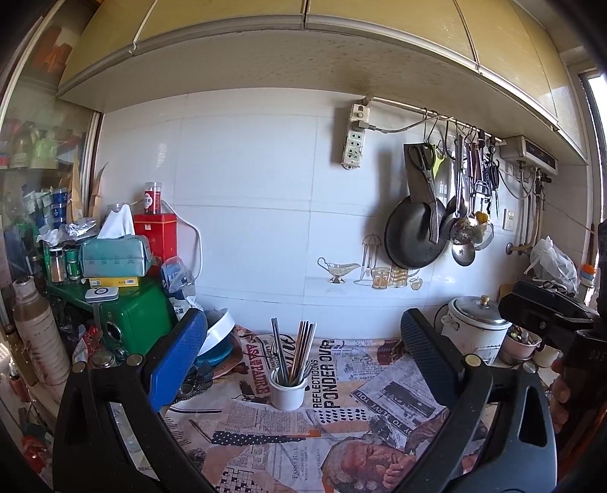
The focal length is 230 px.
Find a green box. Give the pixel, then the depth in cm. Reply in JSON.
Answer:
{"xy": [128, 323], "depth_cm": 39.6}

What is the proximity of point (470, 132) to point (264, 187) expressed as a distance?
70.7 cm

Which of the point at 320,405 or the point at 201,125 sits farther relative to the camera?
the point at 201,125

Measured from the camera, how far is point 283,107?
0.614 meters

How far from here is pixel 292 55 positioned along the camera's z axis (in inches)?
16.22

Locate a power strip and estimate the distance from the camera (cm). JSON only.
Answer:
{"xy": [354, 137], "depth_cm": 60.1}

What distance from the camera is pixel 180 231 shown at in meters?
0.669

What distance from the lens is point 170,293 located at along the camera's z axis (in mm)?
539

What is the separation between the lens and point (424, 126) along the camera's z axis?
0.623m

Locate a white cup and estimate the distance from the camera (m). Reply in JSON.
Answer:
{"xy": [286, 392], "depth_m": 0.446}

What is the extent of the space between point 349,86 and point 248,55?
0.994 feet

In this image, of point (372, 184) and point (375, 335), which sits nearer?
point (372, 184)

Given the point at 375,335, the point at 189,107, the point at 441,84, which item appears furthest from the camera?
the point at 375,335

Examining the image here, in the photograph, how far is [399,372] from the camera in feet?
2.037

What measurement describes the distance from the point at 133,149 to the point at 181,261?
17.99 inches

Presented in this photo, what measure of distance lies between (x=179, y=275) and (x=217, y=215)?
0.703ft

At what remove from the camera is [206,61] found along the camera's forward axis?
16.29 inches

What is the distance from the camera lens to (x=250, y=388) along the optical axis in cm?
53.2

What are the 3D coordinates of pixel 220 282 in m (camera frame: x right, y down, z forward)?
(-0.265, 0.122, 0.706)

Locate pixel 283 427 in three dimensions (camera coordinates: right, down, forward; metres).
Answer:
(-0.047, 0.419, 0.411)
